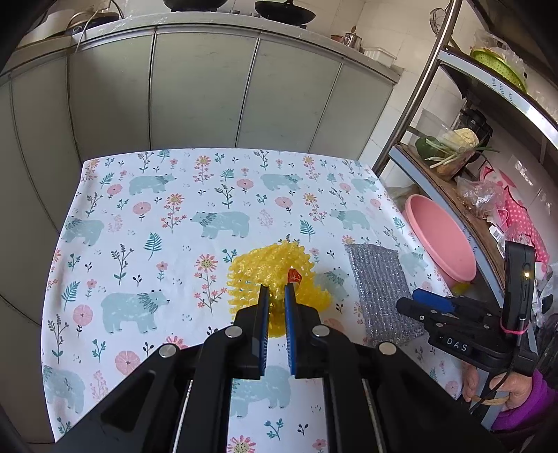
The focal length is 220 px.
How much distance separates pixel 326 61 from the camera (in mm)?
685

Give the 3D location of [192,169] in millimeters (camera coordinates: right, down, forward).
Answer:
(-118, -95, 273)

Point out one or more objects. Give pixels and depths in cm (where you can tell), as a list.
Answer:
- metal shelf rack (426,81): 39.4 cm
- yellow foam fruit net (271,271)

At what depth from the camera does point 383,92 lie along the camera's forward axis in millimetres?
861

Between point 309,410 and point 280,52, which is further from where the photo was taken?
point 280,52

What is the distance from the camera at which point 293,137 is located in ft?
3.24

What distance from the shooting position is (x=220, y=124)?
0.81 metres

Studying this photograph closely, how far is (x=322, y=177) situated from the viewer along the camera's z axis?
343 millimetres

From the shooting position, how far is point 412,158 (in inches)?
20.48

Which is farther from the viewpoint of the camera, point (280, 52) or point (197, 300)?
point (280, 52)

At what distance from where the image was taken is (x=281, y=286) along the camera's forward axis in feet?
0.42

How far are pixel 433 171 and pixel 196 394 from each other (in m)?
0.71

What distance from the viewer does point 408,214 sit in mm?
342

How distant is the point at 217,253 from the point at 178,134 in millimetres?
818

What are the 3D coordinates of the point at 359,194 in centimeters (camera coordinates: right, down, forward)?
(14.0, -7.4, 34.6)

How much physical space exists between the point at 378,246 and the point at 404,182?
0.92 m

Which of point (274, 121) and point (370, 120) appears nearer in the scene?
point (274, 121)

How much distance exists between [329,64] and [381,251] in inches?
35.29
